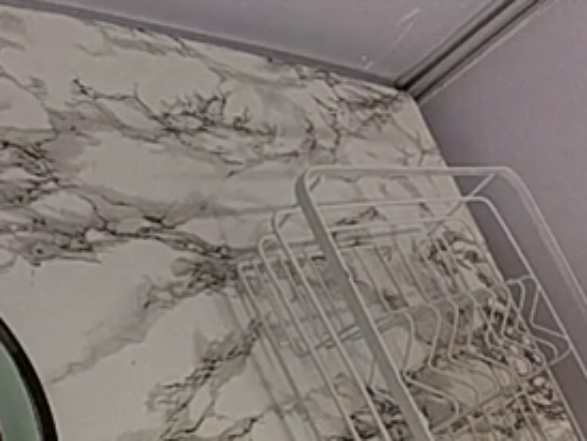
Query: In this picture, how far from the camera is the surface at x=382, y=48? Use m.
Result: That's 0.815 m.
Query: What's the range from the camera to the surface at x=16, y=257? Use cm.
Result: Roughly 41.0 cm from the viewpoint.
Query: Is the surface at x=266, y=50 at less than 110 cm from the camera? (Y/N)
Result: Y
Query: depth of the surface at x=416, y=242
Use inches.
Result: The surface at x=416, y=242 sits about 27.4 in away.
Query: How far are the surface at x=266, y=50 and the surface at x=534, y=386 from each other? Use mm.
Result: Roughly 441 mm.
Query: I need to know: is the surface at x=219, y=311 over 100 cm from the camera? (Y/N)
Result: N
